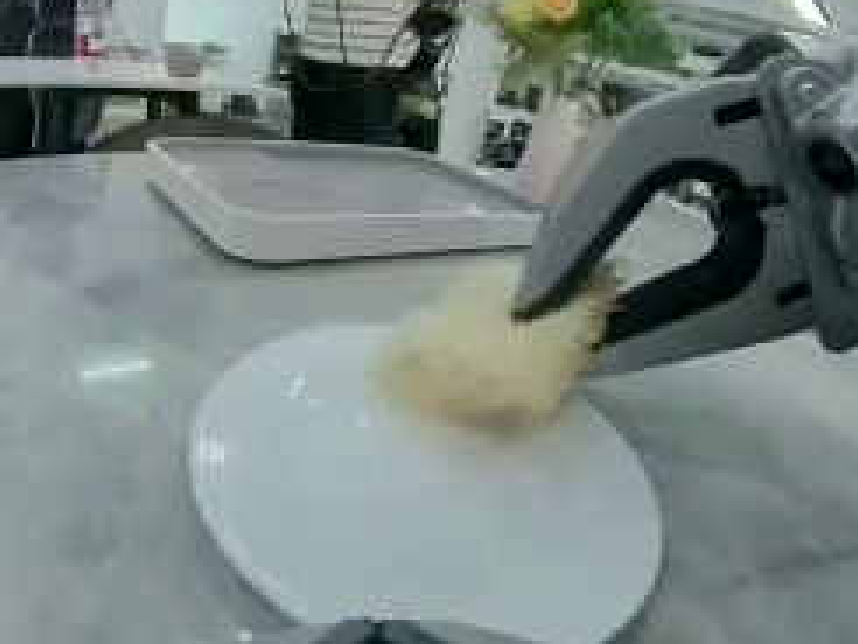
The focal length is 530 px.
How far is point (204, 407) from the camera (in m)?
0.166
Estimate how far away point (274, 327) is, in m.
0.237
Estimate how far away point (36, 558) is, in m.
0.116
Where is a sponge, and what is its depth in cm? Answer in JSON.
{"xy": [478, 362], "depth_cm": 17.8}
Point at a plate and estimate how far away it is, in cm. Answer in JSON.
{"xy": [386, 512], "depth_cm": 14.7}
